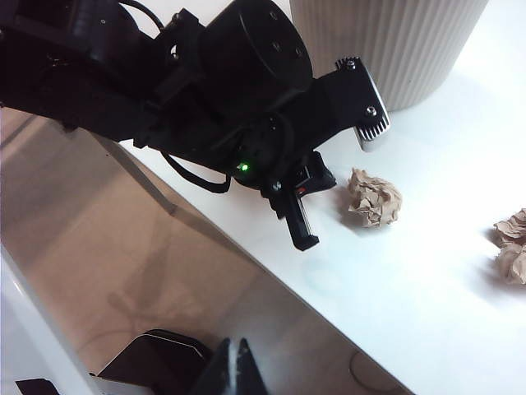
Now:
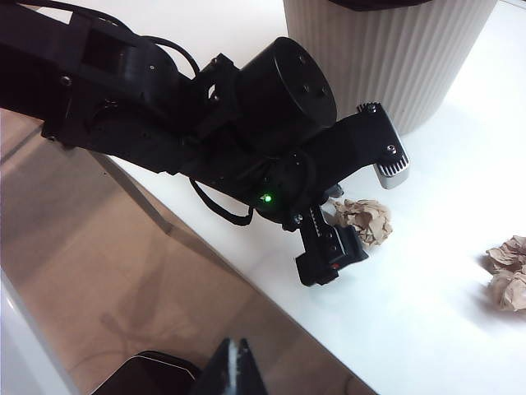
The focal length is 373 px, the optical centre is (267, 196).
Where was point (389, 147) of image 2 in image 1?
moved
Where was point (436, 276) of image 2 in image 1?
[443, 251]
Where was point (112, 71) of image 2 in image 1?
moved
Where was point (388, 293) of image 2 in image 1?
[393, 268]
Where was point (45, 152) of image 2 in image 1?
[46, 134]
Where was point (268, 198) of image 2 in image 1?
moved
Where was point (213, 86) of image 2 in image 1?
moved
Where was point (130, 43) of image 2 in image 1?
moved
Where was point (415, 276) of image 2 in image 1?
[421, 251]
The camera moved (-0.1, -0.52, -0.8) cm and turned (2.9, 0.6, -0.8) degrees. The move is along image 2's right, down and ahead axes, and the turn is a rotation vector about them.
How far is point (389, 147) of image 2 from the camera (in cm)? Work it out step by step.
Match in image 1: it moved, so can't triangulate
Depth by eye ≈ 27.8 cm
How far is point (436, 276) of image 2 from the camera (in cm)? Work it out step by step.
Match in image 1: (443, 251)
Lens distortion: small
With the camera's turn undone = (443, 251) rotated by (-2.9, -0.6, 0.8) degrees = (439, 273)
Parallax in x = 439 - 436 = 3 px, too small to triangulate
Depth by eye ≈ 38.0 cm
